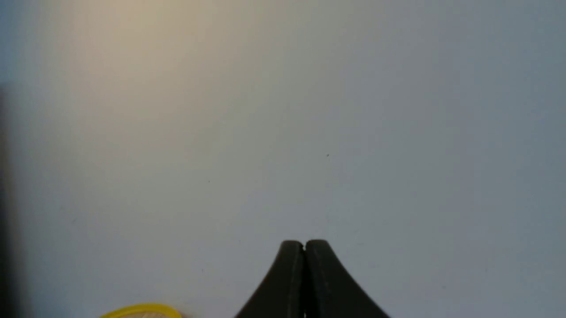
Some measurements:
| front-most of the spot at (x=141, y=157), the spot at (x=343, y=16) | spot at (x=343, y=16) |
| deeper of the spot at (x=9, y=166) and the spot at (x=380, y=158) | spot at (x=9, y=166) |
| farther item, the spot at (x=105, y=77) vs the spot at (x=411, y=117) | spot at (x=105, y=77) |
